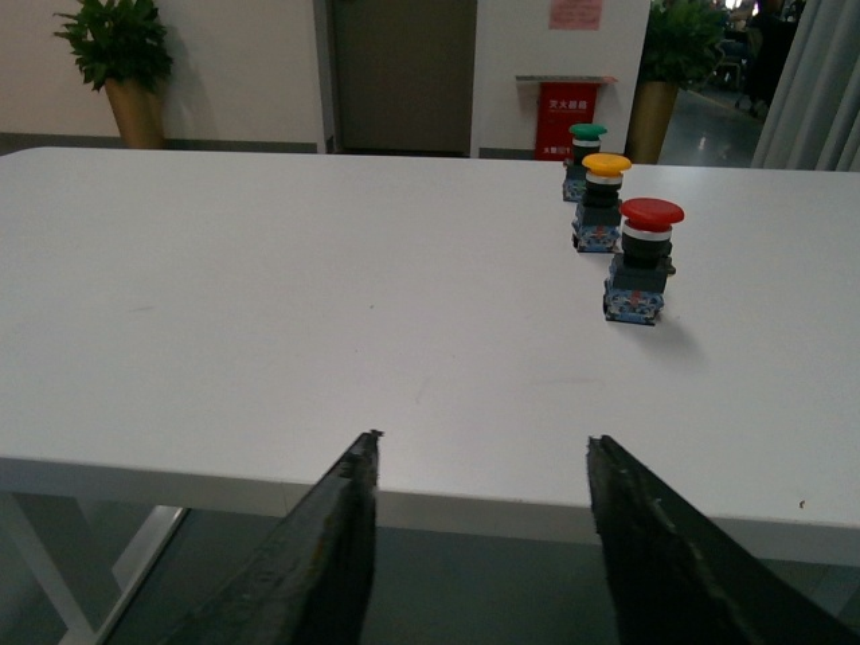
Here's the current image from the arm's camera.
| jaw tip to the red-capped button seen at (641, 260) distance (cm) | 27.9 |
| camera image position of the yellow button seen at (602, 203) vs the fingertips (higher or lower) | higher |
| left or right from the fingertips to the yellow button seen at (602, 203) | right |
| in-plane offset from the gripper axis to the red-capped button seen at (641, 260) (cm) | right: 12.6 and down: 6.2 |
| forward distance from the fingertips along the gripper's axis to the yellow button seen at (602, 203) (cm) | 36.6 |
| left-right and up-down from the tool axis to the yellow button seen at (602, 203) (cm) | right: 13.5 and down: 6.3 |
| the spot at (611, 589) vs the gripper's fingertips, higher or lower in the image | lower |
